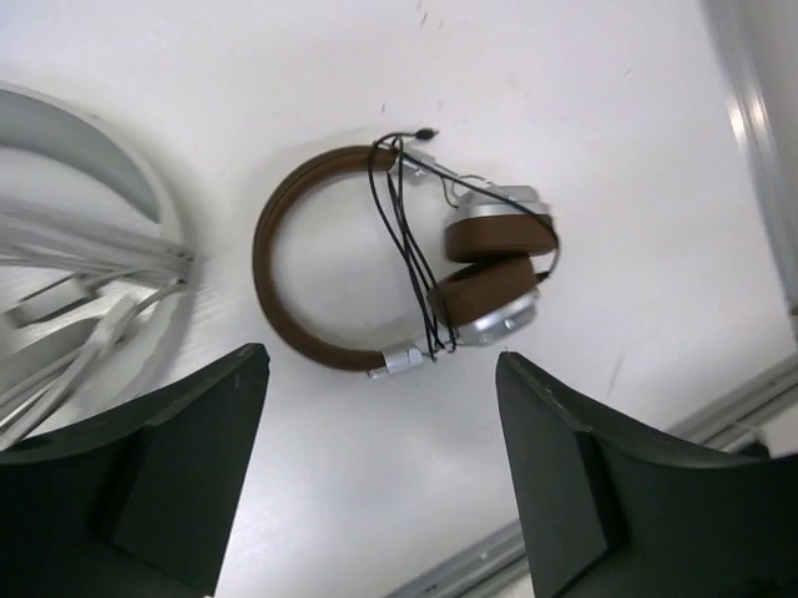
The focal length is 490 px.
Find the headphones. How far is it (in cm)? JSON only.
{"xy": [500, 224], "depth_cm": 32.3}
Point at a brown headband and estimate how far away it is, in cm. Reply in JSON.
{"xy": [344, 161], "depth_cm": 32.7}
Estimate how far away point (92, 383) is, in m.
0.23
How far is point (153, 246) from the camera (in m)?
0.27
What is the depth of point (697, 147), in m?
0.47
